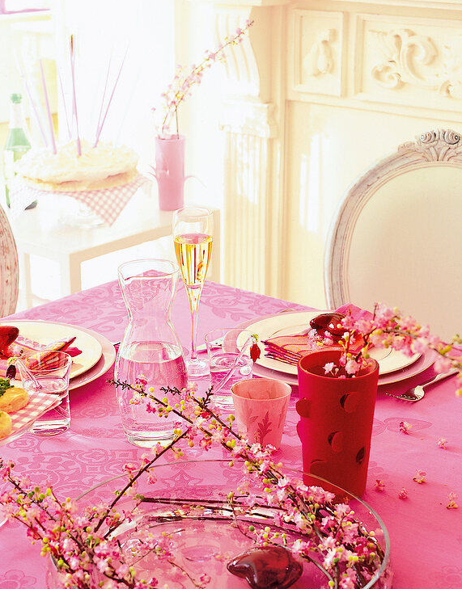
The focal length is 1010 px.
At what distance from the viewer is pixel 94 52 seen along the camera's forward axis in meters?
3.36

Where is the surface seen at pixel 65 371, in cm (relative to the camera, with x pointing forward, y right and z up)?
(123, -20, -9)

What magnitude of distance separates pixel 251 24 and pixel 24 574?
205 centimetres

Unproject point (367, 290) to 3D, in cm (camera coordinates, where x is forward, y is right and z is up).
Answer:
(195, 26, 1)

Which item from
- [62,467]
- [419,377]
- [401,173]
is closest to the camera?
[62,467]

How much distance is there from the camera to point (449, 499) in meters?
1.10

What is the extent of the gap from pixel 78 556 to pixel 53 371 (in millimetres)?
391

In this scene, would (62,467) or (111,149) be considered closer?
(62,467)

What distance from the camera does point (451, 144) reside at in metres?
1.86

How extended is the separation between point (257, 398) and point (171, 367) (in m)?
0.11

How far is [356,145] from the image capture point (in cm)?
287

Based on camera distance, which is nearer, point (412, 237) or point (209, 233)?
point (209, 233)

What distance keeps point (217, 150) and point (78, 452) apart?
209 centimetres

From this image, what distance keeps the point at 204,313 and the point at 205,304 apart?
4 cm

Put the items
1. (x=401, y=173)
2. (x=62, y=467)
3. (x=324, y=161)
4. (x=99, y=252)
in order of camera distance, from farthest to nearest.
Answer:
(x=324, y=161)
(x=99, y=252)
(x=401, y=173)
(x=62, y=467)

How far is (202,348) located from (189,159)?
73.3 inches

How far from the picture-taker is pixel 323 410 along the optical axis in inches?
41.9

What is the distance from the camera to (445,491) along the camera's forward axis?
44.0 inches

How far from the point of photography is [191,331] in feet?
4.70

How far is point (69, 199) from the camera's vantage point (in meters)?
2.57

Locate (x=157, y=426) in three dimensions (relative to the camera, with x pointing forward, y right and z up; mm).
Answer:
(1228, -90, -161)

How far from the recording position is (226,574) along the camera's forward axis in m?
0.92

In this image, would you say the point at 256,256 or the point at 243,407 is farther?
the point at 256,256
